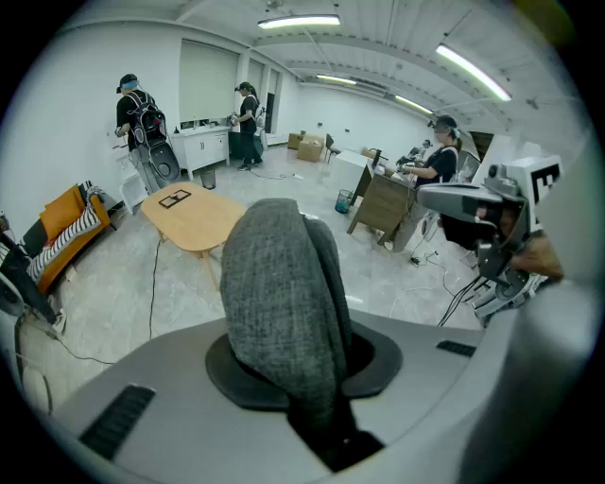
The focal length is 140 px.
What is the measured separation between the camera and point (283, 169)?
2712 mm

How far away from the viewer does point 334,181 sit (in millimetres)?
2273

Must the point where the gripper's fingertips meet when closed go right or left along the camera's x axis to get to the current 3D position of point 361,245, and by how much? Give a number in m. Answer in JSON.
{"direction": "right", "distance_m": 0.658}

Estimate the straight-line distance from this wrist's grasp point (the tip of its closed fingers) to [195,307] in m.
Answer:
1.050

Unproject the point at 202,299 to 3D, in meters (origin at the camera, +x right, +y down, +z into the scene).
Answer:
(-0.670, 0.417, 0.820)

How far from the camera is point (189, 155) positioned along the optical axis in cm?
167.3

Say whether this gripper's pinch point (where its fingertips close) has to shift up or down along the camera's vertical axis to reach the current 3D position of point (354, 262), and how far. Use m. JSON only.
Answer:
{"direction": "down", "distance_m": 0.175}

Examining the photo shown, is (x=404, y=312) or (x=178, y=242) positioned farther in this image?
(x=404, y=312)

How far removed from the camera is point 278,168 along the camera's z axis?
2730 mm

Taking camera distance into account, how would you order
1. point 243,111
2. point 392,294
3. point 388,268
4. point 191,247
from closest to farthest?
point 191,247 → point 392,294 → point 388,268 → point 243,111

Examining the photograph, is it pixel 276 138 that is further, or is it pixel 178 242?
pixel 276 138

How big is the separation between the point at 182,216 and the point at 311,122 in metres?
6.002

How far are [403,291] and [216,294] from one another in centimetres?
157.6

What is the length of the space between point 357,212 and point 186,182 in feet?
5.433

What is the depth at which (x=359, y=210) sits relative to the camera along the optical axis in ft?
4.471

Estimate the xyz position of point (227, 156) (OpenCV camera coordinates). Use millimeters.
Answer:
(-1436, -1609, 2386)

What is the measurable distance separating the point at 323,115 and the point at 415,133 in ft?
11.111

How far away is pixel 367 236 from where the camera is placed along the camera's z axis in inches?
63.20

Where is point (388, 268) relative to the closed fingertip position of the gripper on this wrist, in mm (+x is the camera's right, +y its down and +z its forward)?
(877, 257, 1188)

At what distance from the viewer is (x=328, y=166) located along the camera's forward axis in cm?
345.4

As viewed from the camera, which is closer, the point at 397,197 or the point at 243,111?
the point at 397,197

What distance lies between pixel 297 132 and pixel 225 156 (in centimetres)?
405.8

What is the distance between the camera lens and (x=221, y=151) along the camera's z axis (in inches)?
86.90

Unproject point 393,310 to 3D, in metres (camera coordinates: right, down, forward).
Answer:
(0.770, 0.599, 0.984)

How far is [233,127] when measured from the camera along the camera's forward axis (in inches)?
84.54

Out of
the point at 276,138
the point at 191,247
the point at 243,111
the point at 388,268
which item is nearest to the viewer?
the point at 191,247

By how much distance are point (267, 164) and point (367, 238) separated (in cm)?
248.5
